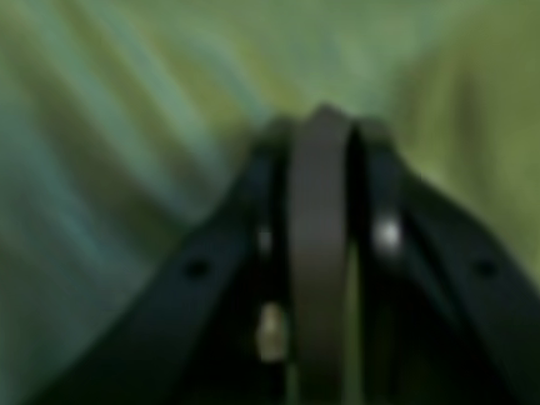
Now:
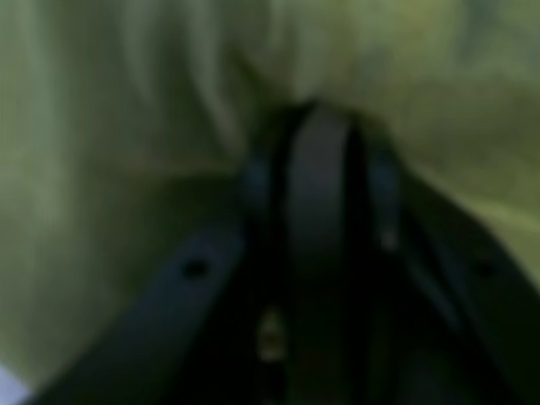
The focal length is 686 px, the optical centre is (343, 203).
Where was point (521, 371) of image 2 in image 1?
on the gripper
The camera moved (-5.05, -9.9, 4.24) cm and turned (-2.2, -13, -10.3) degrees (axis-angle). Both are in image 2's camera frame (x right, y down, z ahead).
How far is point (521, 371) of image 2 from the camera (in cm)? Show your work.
In image 1: it moves with the camera, so can't triangulate
Depth by eye ~ 6.6 cm
